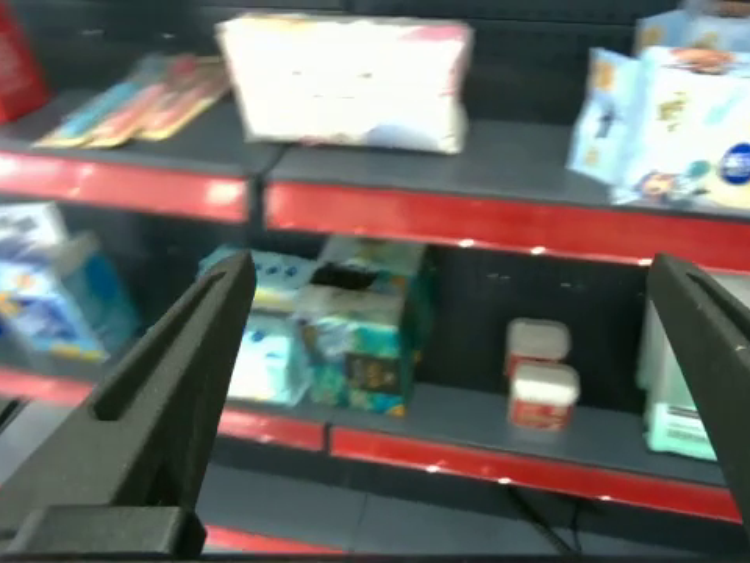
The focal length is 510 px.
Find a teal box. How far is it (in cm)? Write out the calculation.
Location: (50, 286)
Edges: (21, 240), (94, 360)
Span in the image = √((94 − 21)² + (360 − 240)²) = 140 px
Actual span ≈ 19.1 cm
Depth = focal length × actual span ÷ span in the image = 510 × 19.1 ÷ 140 = 69.6 cm
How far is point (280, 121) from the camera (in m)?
0.458
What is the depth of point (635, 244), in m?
0.408
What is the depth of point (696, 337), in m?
0.108
